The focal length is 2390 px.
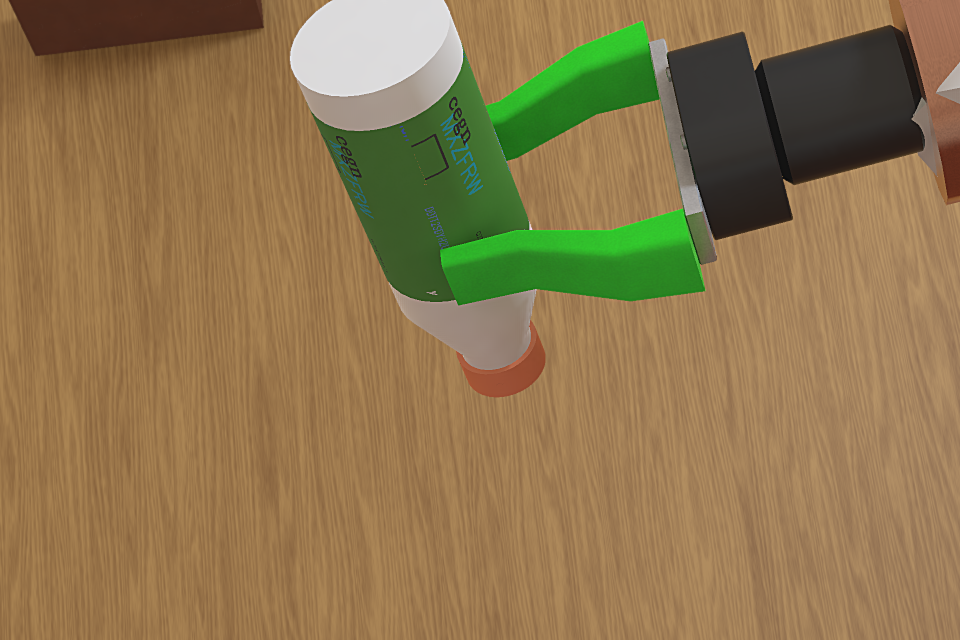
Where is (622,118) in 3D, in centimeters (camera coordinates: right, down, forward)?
(12.0, -17.0, 200.9)

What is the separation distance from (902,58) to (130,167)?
132.4cm

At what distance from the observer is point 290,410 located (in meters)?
1.930

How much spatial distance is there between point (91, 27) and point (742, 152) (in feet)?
4.395

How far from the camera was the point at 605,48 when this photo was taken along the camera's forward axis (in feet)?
2.696

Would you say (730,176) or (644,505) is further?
(644,505)

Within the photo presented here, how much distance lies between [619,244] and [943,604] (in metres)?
1.155

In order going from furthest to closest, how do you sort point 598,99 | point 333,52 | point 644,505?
point 644,505 → point 598,99 → point 333,52

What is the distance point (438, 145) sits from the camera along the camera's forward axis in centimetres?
75.4

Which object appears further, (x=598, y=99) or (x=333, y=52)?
(x=598, y=99)

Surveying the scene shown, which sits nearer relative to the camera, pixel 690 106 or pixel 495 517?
pixel 690 106

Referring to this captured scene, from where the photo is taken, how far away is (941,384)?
6.259 feet

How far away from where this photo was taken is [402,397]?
1928 millimetres

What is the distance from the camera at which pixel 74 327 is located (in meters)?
1.966

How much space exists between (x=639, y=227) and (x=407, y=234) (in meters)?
0.077

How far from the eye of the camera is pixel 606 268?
2.496 feet

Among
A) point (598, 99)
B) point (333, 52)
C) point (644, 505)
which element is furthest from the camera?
point (644, 505)

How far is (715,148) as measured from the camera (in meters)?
0.762

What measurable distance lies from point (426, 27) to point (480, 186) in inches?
2.31

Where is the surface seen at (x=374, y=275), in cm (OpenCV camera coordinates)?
(-8.7, -3.7, 196.9)

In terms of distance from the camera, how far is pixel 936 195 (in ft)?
6.456

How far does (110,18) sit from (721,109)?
4.316ft

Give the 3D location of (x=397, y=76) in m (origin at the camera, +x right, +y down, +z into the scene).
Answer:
(-0.025, -0.075, 0.734)
